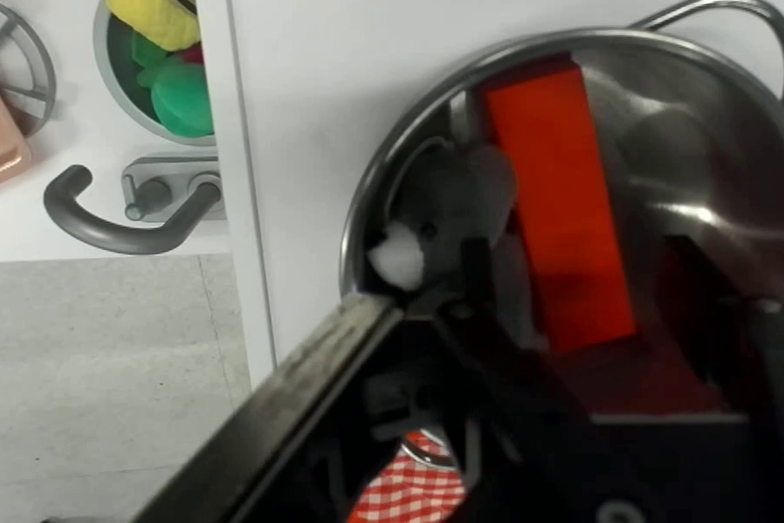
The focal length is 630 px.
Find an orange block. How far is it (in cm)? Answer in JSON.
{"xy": [534, 98], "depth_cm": 17.4}
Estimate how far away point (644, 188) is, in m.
0.198
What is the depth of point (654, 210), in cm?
20.0
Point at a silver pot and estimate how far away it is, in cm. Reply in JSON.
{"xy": [707, 158], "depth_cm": 18.7}
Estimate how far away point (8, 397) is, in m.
1.186
